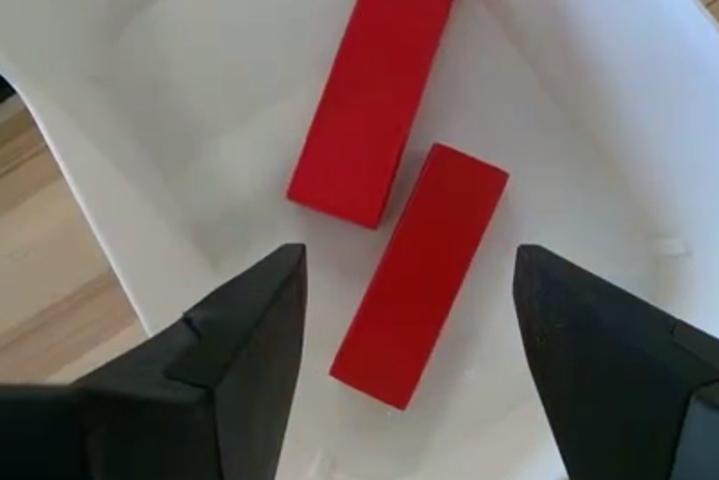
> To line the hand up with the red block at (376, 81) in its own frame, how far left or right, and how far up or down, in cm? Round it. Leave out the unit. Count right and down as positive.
(-1, -2)
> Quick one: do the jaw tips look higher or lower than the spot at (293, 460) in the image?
higher
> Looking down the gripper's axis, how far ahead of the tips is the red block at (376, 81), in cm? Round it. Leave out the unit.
9
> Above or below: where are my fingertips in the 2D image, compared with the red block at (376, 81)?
below
